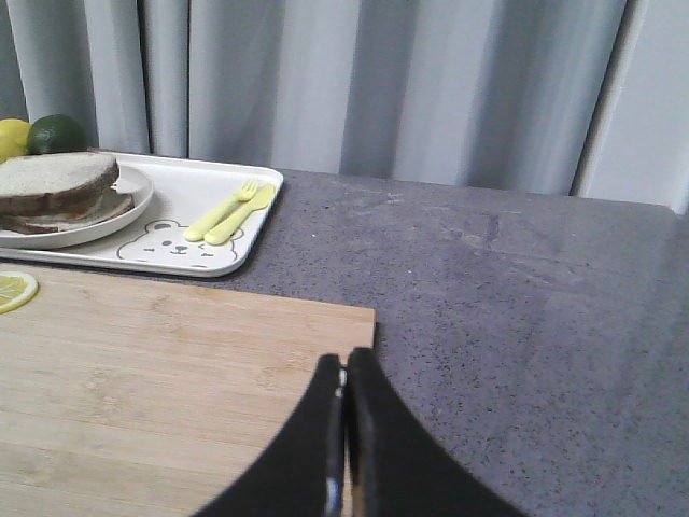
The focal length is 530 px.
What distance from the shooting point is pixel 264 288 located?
19.02 inches

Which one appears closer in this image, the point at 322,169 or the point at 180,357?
the point at 180,357

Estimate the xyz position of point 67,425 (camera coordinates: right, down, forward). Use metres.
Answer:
(-0.162, 0.106, 0.316)

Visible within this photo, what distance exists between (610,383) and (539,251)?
206 mm

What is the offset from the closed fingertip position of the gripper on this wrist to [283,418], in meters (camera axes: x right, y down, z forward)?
(-0.038, 0.074, 0.212)

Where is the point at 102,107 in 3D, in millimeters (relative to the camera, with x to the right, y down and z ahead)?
(-337, -197, 757)

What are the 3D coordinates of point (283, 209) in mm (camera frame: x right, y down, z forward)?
(-69, -44, 634)

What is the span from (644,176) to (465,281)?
355 millimetres

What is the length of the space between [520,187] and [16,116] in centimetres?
73.9

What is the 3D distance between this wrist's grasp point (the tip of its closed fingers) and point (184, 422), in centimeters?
23.9

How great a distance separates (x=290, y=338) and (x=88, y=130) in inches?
22.59

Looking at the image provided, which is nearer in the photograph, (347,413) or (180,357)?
(347,413)

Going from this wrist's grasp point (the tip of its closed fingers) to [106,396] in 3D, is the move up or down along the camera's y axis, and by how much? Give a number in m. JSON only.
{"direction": "down", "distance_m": 0.063}

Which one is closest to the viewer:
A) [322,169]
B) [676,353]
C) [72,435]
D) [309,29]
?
[72,435]

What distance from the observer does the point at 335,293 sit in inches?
19.07

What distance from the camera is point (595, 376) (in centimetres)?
40.9

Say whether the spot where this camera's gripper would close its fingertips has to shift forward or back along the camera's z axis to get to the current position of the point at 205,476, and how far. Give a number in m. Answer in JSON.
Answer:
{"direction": "forward", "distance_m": 0.174}

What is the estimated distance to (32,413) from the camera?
0.322 meters

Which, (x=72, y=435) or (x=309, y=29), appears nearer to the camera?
(x=72, y=435)

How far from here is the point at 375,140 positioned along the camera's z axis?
0.749m

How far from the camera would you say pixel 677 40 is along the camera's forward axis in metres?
0.620

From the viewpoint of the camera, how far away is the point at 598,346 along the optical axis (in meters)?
0.442

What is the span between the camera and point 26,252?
489mm

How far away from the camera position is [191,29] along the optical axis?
69.0 centimetres

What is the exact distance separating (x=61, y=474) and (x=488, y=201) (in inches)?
22.15

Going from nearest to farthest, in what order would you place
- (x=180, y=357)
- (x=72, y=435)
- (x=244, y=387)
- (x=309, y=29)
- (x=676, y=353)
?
(x=72, y=435), (x=244, y=387), (x=180, y=357), (x=676, y=353), (x=309, y=29)

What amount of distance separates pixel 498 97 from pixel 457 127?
0.065 meters
